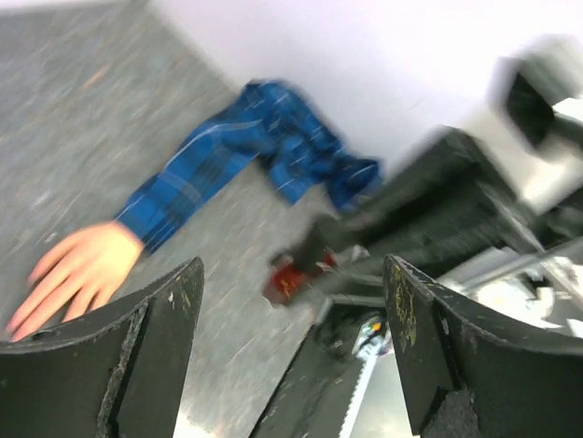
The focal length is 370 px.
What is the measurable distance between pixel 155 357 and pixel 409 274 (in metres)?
0.081

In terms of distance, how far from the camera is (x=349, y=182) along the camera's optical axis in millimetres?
764

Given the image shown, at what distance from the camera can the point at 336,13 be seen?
68.7 cm

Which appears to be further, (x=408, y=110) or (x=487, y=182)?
(x=408, y=110)

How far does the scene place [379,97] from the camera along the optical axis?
74.1cm

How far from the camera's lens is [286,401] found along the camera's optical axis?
50.9 centimetres

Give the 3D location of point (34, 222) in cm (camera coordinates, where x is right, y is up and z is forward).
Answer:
(-32.0, -0.5, 45.5)

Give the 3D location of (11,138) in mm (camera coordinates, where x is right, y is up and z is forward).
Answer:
(-376, 108, 492)

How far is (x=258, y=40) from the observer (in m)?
0.782

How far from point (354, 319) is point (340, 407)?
13.8 cm

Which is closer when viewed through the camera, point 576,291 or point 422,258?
point 422,258

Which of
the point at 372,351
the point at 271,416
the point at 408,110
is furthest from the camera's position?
the point at 408,110

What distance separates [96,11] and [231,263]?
56.4 centimetres

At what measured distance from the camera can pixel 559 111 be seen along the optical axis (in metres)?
0.165

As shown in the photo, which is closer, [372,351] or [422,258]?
[422,258]

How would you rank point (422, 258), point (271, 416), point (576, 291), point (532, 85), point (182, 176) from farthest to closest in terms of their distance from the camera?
point (576, 291) > point (182, 176) > point (271, 416) > point (422, 258) > point (532, 85)

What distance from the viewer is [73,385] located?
6.4 centimetres

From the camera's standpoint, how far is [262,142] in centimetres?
68.4

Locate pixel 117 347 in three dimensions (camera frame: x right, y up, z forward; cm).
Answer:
(-3.8, -2.8, 7.9)

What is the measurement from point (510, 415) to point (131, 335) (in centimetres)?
8.0

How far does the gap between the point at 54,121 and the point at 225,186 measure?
0.272 m

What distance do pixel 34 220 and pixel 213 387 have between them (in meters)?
0.307

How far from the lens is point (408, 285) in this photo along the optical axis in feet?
0.377
